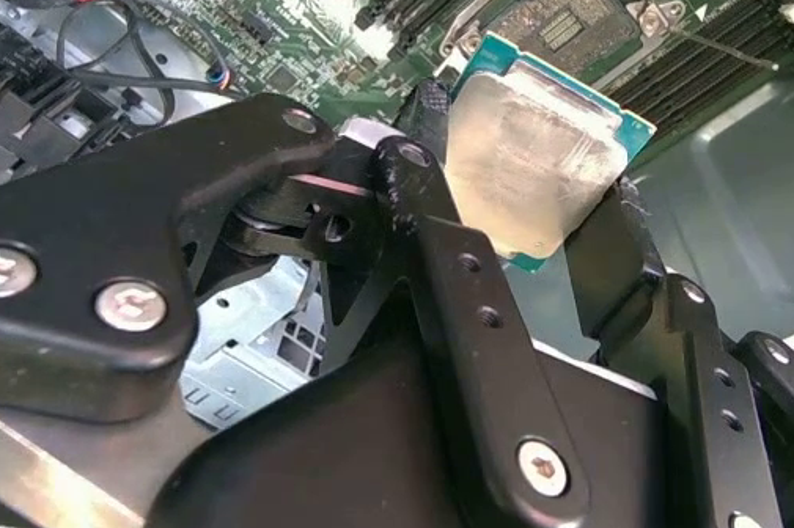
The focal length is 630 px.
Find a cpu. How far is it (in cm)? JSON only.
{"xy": [529, 164], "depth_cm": 14.3}
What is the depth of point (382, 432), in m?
0.065
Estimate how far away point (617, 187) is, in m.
0.146
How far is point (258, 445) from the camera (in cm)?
5.8
